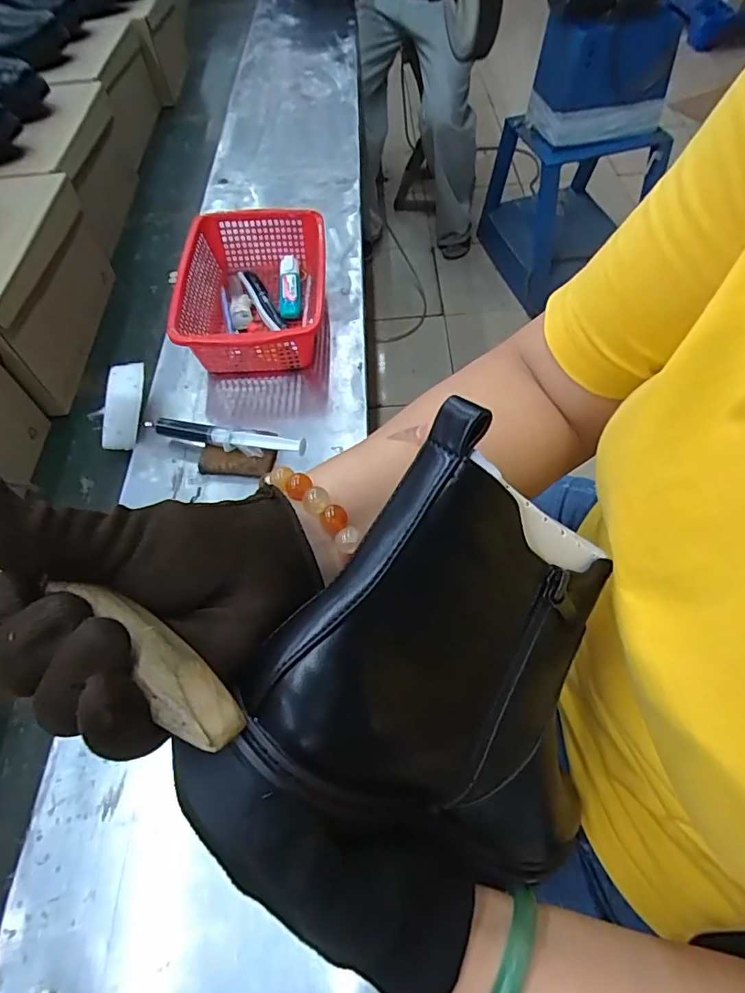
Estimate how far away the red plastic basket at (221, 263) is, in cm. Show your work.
Edge pixels: (246, 209), (246, 376)
Physical size ~ 18.4 cm
Apparent size = 376 - 209 = 167 px
Focal length ~ 520 px
Depth = focal length * physical size / apparent size = 520 * 18.4 / 167 = 57.3 cm
